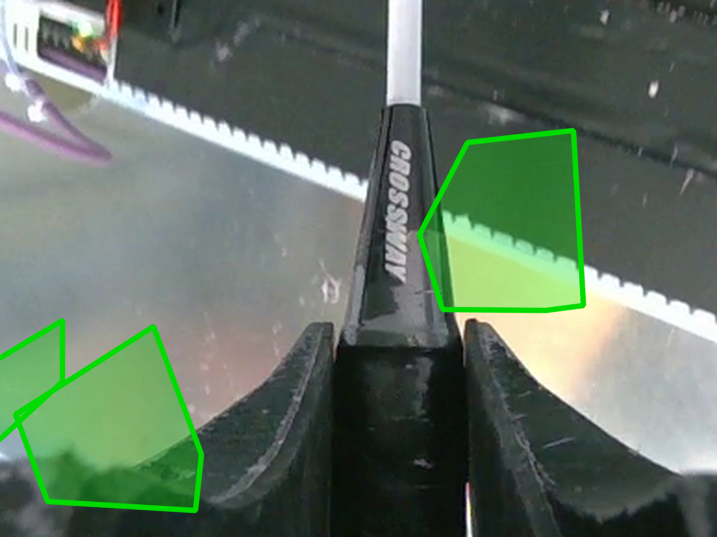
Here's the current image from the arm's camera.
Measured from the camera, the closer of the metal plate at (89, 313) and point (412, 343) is point (412, 343).
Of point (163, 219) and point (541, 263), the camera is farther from point (163, 219).
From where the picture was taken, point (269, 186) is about 16.7 in away.
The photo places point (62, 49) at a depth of 18.8 in.
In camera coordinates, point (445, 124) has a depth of 14.1 in.
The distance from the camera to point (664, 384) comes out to 13.3 in.
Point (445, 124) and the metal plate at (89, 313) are 12.3 in apart.
